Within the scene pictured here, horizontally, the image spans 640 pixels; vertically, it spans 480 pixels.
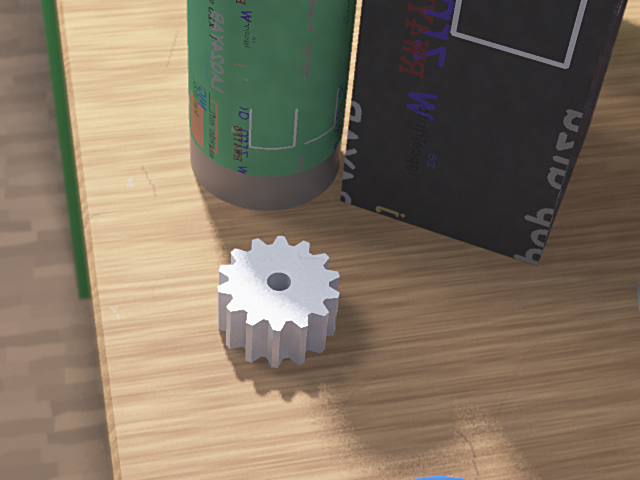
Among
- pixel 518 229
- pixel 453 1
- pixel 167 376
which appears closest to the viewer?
pixel 453 1

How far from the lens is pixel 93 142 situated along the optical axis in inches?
15.66

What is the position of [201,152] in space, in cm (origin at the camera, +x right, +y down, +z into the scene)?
(-3.6, -2.7, 37.7)

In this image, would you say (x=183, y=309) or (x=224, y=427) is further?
(x=183, y=309)

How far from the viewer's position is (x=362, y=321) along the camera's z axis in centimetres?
35.6

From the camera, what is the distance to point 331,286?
34.5 cm

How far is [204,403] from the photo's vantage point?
1.094 feet

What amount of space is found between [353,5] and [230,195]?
0.073 metres

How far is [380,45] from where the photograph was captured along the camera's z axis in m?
0.337

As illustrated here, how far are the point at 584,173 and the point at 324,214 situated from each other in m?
0.088

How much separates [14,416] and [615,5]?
86.1 cm

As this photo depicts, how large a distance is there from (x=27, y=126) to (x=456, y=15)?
1.050 metres

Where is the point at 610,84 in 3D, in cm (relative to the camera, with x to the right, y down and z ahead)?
(10.2, -5.5, 43.4)

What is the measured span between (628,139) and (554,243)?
2.28 inches

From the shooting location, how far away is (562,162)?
13.44 inches

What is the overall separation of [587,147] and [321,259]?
0.115 metres

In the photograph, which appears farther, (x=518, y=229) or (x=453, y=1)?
(x=518, y=229)

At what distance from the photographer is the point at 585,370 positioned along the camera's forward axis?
34.9 centimetres

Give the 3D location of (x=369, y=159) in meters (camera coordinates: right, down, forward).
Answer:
(0.015, -0.024, 0.369)

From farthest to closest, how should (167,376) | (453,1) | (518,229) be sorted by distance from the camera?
(518,229)
(167,376)
(453,1)

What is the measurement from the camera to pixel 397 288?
36.5cm

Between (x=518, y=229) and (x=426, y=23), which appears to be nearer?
(x=426, y=23)

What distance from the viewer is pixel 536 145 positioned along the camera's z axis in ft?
1.117
